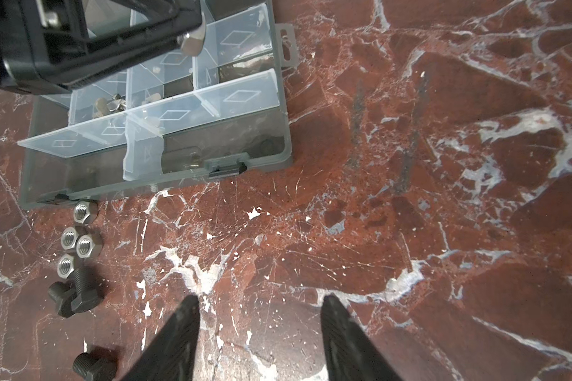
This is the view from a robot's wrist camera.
[request] If y counts upward from the bottom of the image, does min(y of the shiny silver nut at (72, 233), y of the black screw at (62, 294)) equal the y of the shiny silver nut at (72, 233)? Return JSON.
[reply] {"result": "no"}
[request] Picture a shutter sliding up over the image from the bottom. Which gets covered first: the black screw at (62, 294) or the shiny silver nut at (72, 233)? Return JSON.
[reply] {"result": "the black screw"}
[request] If the shiny silver nut at (72, 233) were slid sideways to the nearer side edge of the photo, which edge would it reach, right or left? Return JSON.
[reply] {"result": "left"}
[request] In normalised coordinates running from -1 at the right edge to +1 at the left edge, is the black screw at (62, 294)'s horizontal coordinate negative or positive? Return JSON.
[reply] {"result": "positive"}
